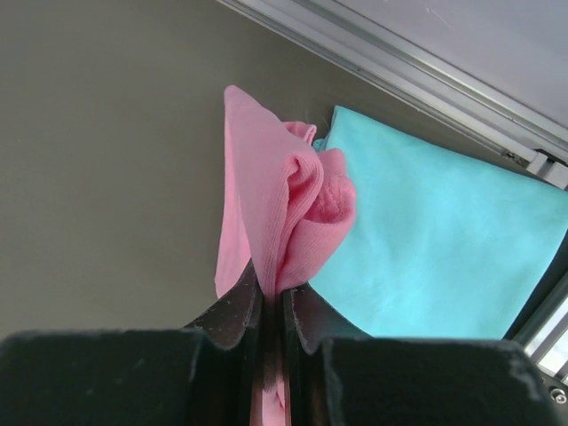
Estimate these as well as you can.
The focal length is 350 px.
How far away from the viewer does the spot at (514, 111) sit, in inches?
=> About 12 inches
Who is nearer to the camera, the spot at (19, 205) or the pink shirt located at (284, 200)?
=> The pink shirt located at (284, 200)
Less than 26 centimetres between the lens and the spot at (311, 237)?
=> Yes
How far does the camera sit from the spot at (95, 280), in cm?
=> About 39 centimetres
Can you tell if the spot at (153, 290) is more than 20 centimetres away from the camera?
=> Yes
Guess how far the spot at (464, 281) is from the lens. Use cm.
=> About 31 centimetres
